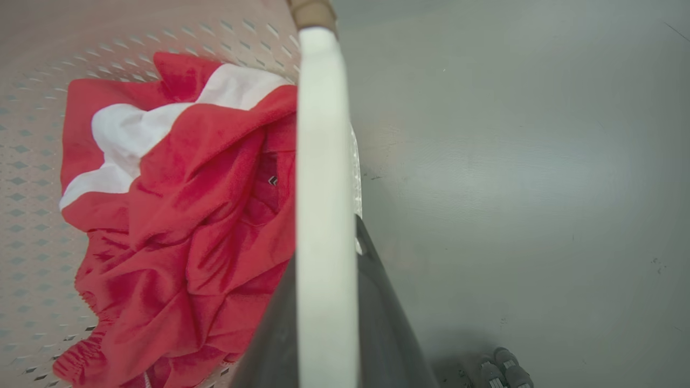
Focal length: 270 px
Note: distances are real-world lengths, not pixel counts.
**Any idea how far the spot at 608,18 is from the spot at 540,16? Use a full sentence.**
A string stretched from the spot at 608,18 to the spot at 540,16 would measure 72 millimetres.

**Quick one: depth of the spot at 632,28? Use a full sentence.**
The estimated depth of the spot at 632,28 from the camera is 251 millimetres.

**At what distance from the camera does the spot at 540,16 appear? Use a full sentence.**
The distance from the camera to the spot at 540,16 is 263 millimetres.

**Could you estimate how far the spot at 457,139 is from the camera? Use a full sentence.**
The spot at 457,139 is at a depth of 281 millimetres.

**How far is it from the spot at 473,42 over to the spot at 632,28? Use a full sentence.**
Measured point to point, the spot at 473,42 and the spot at 632,28 are 164 millimetres apart.

